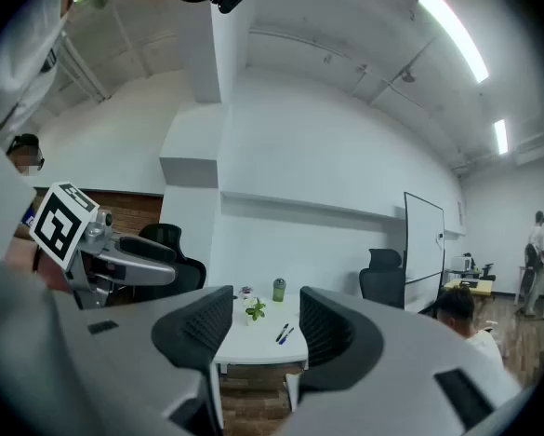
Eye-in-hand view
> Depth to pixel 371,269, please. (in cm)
93.4 cm.
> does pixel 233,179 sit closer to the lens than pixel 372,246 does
Yes.
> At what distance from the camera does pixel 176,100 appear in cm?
99.6 cm.
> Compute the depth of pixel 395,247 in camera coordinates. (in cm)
133.9 cm.
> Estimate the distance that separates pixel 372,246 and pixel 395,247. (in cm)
42.3 cm.
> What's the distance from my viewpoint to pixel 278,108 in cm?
110.3 cm.
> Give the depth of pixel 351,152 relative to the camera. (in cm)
118.7 cm.
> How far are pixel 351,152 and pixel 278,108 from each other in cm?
79.8 cm.
